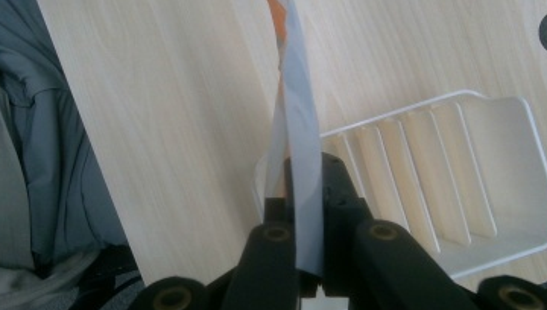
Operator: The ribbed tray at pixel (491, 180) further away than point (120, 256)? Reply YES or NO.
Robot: NO
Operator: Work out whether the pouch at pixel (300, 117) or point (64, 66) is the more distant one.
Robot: I'd go with point (64, 66).
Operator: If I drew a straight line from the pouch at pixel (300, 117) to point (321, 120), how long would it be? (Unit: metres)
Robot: About 0.266 m.
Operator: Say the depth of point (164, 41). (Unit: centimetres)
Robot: It's about 34.9 cm away.
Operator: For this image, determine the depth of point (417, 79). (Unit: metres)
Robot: It's about 0.348 m away.
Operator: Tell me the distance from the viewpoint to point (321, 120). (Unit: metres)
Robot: About 0.348 m from the camera.
